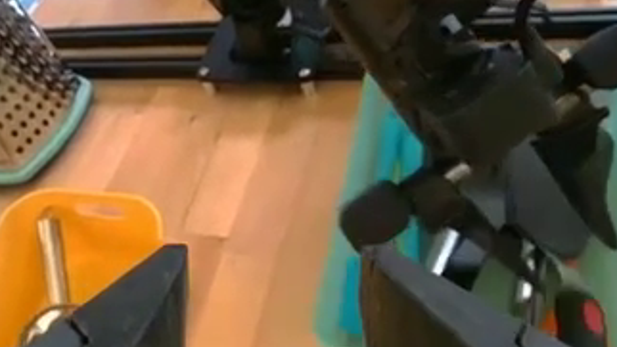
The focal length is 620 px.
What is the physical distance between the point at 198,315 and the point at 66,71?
1.030ft

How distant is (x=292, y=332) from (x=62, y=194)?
0.21m

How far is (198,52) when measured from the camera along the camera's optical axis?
0.67 metres

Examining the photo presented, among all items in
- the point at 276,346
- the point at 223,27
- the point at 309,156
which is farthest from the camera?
the point at 223,27

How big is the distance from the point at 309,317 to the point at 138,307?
1.299ft

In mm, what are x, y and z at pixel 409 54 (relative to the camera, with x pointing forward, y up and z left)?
(337, 63, -51)

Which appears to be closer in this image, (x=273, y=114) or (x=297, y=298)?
(x=297, y=298)

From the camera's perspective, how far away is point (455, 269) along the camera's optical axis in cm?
42.1

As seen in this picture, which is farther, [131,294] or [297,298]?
[297,298]

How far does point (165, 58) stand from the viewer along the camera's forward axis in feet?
2.19

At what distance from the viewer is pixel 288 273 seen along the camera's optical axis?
19.23 inches

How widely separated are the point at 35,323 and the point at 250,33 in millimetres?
332

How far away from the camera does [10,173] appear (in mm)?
583

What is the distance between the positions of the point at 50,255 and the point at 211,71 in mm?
256

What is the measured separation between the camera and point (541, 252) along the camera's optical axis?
375 mm

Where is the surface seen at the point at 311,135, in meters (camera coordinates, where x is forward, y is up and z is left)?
(0.578, 0.035, -0.001)

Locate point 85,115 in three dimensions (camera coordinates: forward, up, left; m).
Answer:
(0.651, 0.063, 0.244)

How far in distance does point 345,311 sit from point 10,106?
370mm

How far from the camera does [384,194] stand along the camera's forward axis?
0.35 metres

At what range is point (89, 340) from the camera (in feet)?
0.22

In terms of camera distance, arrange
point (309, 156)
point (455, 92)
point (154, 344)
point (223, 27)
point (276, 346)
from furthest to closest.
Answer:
point (223, 27) > point (309, 156) > point (276, 346) > point (455, 92) > point (154, 344)

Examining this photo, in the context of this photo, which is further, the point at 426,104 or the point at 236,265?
the point at 236,265

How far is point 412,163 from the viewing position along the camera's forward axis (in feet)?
1.69
